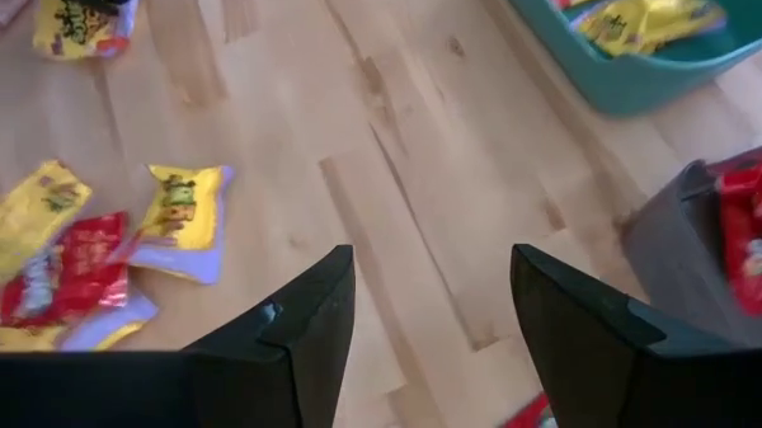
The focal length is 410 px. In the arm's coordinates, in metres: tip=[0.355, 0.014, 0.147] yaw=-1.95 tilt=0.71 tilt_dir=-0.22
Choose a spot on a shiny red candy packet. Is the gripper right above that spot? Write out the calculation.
Shiny red candy packet: at (89, 280)
Spot straight below the gripper: (453, 310)
Offset right in the image ≈ -0.218 m
Offset up in the image ≈ 0.014 m
Image right, in the arm's axes = (cos(yaw), sin(yaw)) = (cos(-1.95), sin(-1.95)) = (-0.370, -0.929)
Image up, in the arm's axes = (-sin(yaw), cos(yaw)) = (0.929, -0.370)
Move = offset right × image right + offset up × image up = -0.218 × (-0.370, -0.929) + 0.014 × (0.929, -0.370) = (0.094, 0.197) m
New position = tip + move = (0.355, 0.014) + (0.094, 0.197) = (0.449, 0.211) m
Length of the move = √(0.094² + 0.197²) = 0.218 m
Lined up (within 0.02 m)? 0.218 ≥ 0.02, so no
